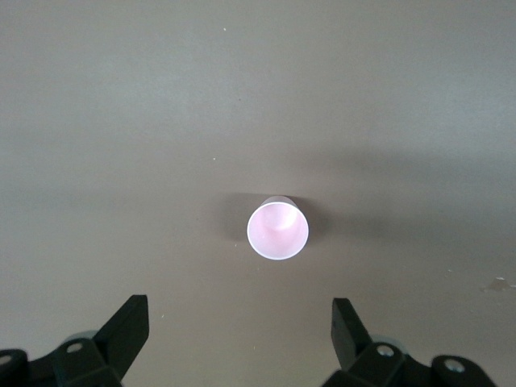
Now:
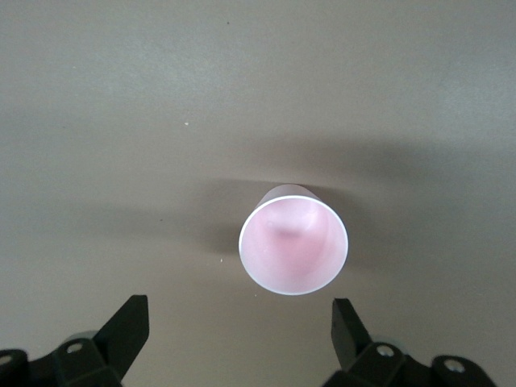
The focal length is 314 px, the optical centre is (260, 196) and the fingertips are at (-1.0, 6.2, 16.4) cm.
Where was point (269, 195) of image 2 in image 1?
[266, 201]
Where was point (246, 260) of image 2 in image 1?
[252, 239]
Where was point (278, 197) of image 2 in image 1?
[272, 202]
